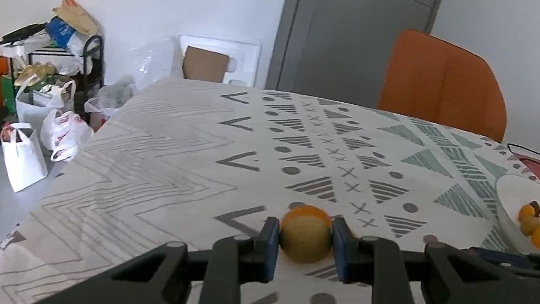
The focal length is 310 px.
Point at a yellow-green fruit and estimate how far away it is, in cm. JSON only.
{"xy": [306, 234], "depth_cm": 13.4}
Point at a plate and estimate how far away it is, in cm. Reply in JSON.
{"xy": [515, 190], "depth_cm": 36.2}
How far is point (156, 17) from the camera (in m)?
1.406
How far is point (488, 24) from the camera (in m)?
1.198
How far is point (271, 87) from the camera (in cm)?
172.6
